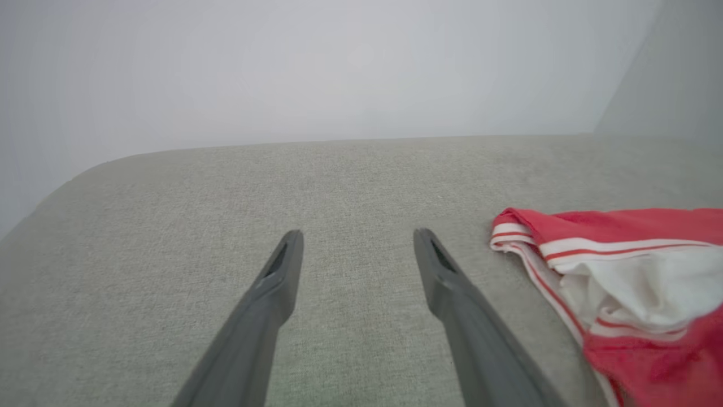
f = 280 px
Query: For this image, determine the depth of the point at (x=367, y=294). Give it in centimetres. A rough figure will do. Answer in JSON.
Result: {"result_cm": 19}
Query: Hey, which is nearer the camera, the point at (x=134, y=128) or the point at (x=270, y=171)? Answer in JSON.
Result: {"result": "point at (x=270, y=171)"}
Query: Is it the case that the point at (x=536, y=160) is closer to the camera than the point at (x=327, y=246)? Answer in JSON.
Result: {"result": false}
